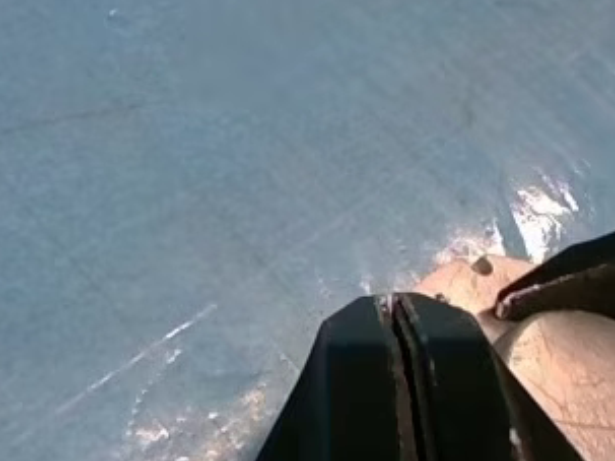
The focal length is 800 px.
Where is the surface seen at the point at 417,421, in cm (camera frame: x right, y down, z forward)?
(1.0, 1.7, 7.3)

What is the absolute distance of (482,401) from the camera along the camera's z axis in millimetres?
73

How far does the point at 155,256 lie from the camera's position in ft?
0.582

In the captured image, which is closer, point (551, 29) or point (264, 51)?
point (264, 51)

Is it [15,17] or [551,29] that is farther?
[551,29]

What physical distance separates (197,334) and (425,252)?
2.83 inches

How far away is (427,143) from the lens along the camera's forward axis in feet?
0.794

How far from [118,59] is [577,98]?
170mm

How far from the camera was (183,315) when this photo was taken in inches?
6.75

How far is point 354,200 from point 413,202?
2.0 cm

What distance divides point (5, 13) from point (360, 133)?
10.0cm

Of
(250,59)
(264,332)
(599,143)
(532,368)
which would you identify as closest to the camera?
(532,368)

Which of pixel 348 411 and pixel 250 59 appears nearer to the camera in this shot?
pixel 348 411

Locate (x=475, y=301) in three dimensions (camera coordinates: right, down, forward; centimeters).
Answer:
(3.3, 1.4, 15.9)

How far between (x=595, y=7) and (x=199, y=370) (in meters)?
0.256

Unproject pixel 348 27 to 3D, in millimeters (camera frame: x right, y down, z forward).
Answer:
(13, -65, 258)

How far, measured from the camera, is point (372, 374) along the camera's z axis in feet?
0.259

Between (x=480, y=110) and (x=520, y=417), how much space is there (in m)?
0.202

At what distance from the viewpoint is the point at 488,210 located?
236mm

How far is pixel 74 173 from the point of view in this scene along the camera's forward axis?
0.595 feet

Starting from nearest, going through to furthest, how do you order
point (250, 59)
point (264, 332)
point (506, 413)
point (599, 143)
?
point (506, 413) → point (264, 332) → point (250, 59) → point (599, 143)

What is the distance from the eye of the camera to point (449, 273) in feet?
0.544

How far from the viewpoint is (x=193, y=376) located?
0.164 m
